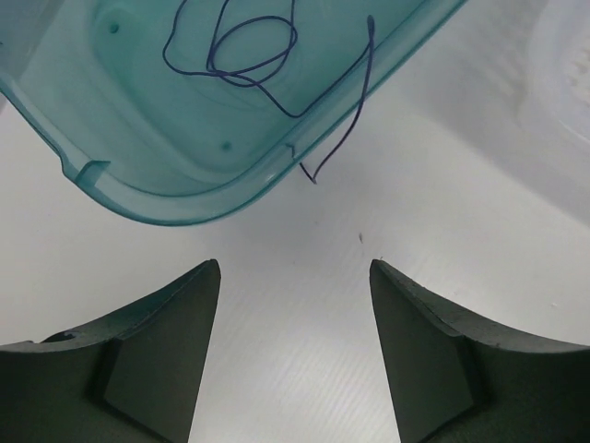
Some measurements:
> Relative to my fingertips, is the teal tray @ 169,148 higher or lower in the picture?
higher
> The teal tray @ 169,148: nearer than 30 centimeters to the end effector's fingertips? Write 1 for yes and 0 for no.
1
